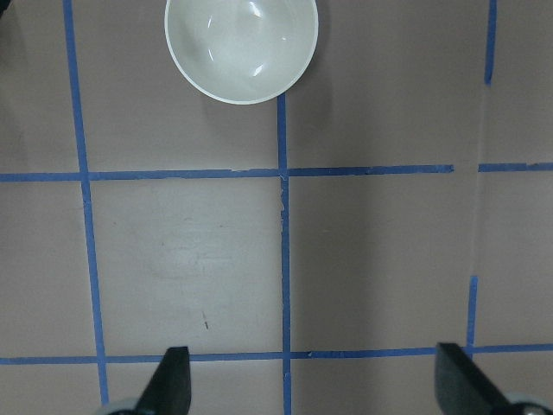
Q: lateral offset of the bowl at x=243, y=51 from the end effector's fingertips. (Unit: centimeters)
The horizontal offset in the image from the tool tip to the bowl is 5.6 cm left.
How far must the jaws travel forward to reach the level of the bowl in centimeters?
In the gripper's forward direction, the gap from the tips to the bowl measures 32.5 cm.
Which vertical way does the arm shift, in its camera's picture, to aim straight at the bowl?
In the camera picture, the jaws need to travel toward the bowl by going up.
